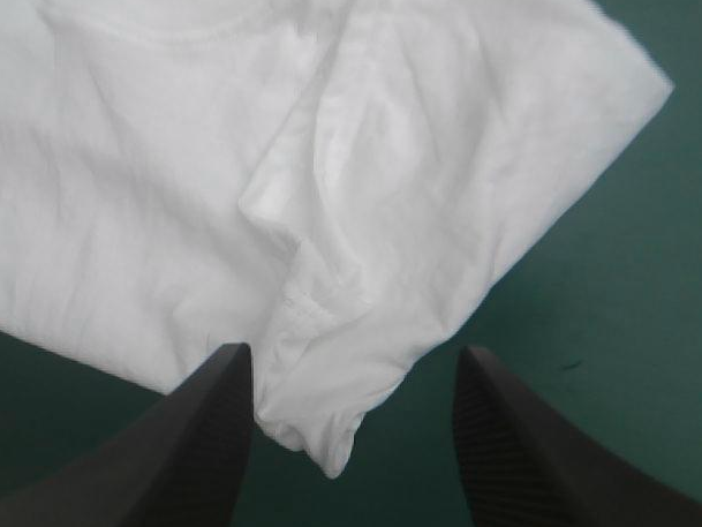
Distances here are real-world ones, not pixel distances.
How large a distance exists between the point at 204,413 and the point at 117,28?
0.208 m

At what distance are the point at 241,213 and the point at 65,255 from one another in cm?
8.7

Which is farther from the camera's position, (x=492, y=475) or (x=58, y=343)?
(x=58, y=343)

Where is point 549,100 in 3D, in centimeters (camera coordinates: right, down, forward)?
(7.4, -6.1, 21.3)

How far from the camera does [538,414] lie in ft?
0.302

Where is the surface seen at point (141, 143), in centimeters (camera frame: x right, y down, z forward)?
(-9.1, -5.2, 24.5)

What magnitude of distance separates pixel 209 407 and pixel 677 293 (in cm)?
19.1

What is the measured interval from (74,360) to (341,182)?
0.489 feet

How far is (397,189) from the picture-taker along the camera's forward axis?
22.7 centimetres

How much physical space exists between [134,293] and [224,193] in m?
0.062

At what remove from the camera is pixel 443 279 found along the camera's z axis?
22.9 cm

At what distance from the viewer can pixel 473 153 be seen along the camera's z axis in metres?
0.220

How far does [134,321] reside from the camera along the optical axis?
25.6cm

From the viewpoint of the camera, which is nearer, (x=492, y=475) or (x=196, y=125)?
(x=492, y=475)

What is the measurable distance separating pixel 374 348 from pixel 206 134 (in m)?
0.114

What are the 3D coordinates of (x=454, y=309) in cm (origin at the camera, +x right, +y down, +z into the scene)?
(4.2, 1.8, 23.1)

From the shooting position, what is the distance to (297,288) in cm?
23.9

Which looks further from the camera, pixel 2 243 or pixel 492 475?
pixel 2 243

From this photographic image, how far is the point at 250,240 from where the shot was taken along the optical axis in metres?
0.241

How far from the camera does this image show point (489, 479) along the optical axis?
99 millimetres

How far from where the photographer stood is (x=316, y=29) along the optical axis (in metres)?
0.226
